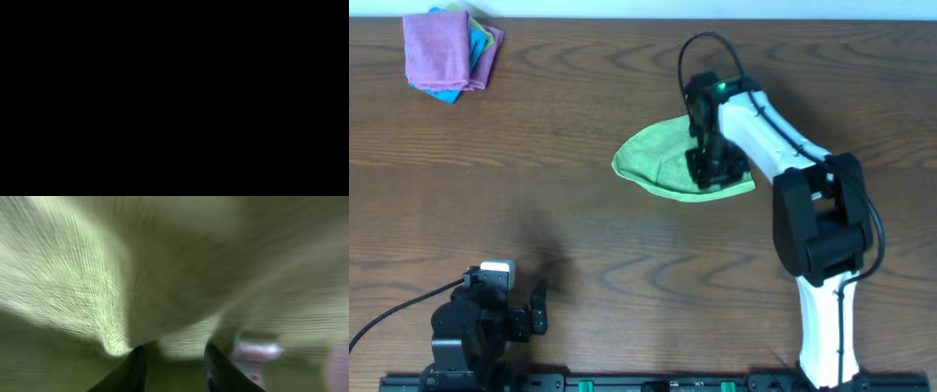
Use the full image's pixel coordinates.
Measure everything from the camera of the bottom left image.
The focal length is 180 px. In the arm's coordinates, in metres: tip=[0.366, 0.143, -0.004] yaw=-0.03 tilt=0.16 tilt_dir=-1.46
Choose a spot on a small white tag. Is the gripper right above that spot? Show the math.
Small white tag: at (256, 351)
Going straight down, the gripper lands at: (172, 346)
Error right in the picture: about 0.049 m
Error up in the picture: about -0.004 m
Picture right, in the arm's axes = (cos(yaw), sin(yaw)) = (cos(-0.03), sin(-0.03)) = (1.000, -0.030)
Picture up, in the arm's axes = (-sin(yaw), cos(yaw)) = (0.030, 1.000)
Move = error right * picture right + error up * picture up = 0.049 * (1.000, -0.030) + (-0.004) * (0.030, 1.000) = (0.049, -0.005) m
Goal = tip + move = (0.366, 0.143) + (0.049, -0.005) = (0.415, 0.138) m
Distance to move = sqrt(0.049^2 + (-0.005)^2) = 0.049 m
Lined up (within 0.02 m)? 0.049 >= 0.02, so no
